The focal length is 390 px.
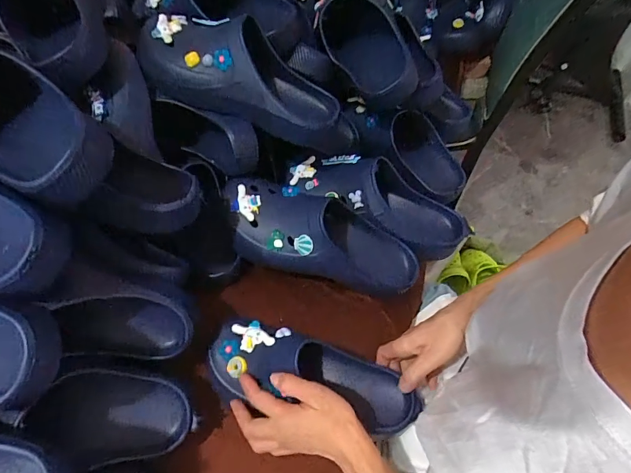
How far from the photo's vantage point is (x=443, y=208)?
0.644m

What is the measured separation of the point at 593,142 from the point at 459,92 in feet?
3.727

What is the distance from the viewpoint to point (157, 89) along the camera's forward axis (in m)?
0.555

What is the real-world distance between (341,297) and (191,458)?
27.8 cm

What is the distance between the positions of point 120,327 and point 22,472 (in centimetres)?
16.9

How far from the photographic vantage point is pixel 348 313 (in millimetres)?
574

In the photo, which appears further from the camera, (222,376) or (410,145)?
(410,145)

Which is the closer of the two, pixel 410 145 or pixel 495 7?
pixel 410 145

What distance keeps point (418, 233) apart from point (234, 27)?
1.293 feet

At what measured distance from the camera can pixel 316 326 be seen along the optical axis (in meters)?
0.574

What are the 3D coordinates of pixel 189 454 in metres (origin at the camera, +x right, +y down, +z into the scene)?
(-0.149, 0.258, 0.459)

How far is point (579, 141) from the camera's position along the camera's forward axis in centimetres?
173.2

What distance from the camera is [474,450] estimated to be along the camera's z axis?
260 millimetres

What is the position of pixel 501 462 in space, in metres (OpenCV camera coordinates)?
(0.112, 0.136, 0.234)

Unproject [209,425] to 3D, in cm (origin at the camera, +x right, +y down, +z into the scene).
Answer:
(-13.2, 23.5, 48.4)

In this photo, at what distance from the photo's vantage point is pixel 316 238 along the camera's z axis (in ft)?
1.692

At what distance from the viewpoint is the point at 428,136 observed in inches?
28.30

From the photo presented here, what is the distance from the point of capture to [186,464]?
45.3cm

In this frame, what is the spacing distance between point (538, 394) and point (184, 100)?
524 millimetres

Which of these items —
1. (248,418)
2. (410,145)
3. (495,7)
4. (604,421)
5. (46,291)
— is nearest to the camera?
(604,421)

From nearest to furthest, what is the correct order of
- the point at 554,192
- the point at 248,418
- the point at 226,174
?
1. the point at 248,418
2. the point at 226,174
3. the point at 554,192

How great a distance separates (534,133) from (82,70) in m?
1.781
